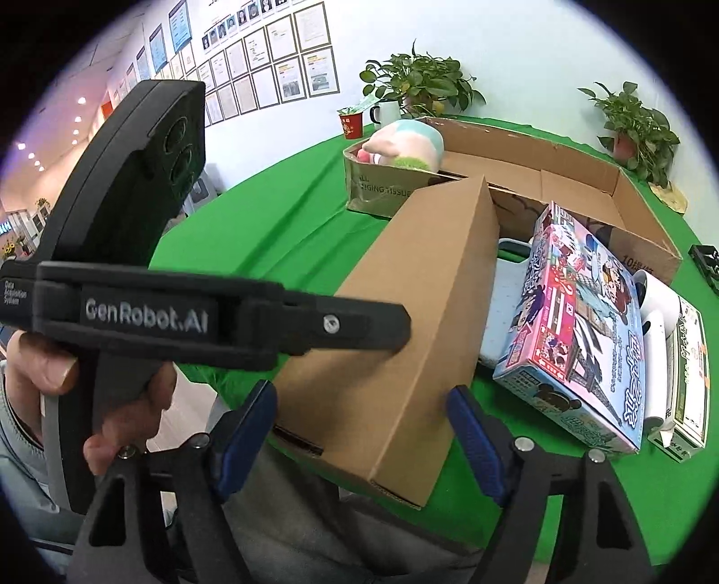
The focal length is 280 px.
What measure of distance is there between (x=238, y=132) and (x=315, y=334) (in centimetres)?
242.9

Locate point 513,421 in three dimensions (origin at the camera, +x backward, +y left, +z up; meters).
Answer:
(-0.164, -0.108, -0.079)

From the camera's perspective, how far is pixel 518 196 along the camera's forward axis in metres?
0.219

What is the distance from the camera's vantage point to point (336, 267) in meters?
0.297

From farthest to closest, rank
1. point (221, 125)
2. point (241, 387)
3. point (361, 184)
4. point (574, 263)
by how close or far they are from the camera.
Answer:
point (221, 125) → point (361, 184) → point (241, 387) → point (574, 263)

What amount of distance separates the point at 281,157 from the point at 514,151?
179.4 cm

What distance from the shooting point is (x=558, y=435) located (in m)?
0.148

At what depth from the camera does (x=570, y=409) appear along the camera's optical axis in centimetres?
11.4

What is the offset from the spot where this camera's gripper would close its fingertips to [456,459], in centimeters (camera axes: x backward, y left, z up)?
(-2.6, -6.1, -6.2)

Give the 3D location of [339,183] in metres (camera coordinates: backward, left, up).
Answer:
(-0.465, 0.040, 0.229)

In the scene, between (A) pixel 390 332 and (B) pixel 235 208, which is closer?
(A) pixel 390 332

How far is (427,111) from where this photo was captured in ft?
2.858

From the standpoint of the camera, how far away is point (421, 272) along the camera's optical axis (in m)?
0.152

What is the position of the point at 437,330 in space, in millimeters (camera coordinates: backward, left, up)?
(-118, -33, -9)

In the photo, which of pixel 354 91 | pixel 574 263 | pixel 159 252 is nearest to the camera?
pixel 574 263

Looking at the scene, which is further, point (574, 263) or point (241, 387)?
point (241, 387)

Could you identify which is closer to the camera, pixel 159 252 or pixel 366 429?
pixel 366 429

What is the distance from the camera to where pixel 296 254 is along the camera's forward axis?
32.5cm

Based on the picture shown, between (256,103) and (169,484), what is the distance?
2.210m

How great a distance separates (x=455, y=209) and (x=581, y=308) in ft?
0.382

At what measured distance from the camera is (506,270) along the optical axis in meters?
0.215

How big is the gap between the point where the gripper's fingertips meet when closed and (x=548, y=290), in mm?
119

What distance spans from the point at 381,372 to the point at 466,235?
103 mm

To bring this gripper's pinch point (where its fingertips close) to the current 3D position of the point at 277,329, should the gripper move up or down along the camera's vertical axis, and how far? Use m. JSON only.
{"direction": "up", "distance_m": 0.031}

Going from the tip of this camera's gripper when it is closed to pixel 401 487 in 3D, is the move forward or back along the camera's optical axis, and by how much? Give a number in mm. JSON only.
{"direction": "back", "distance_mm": 31}

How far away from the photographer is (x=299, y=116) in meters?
1.438

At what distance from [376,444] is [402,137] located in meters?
0.356
